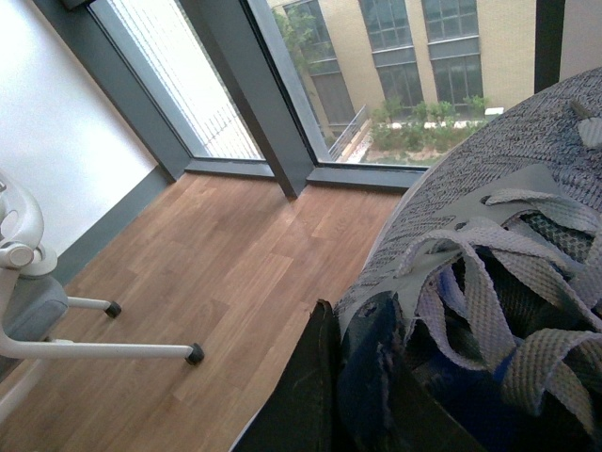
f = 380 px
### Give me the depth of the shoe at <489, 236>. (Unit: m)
0.090m

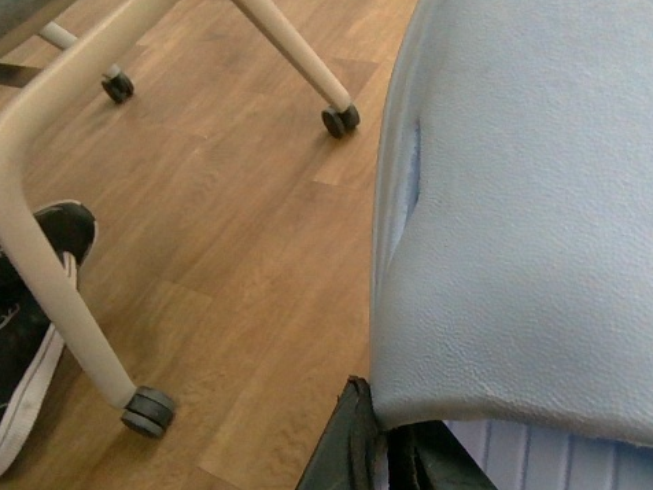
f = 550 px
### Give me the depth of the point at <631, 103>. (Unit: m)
0.078m

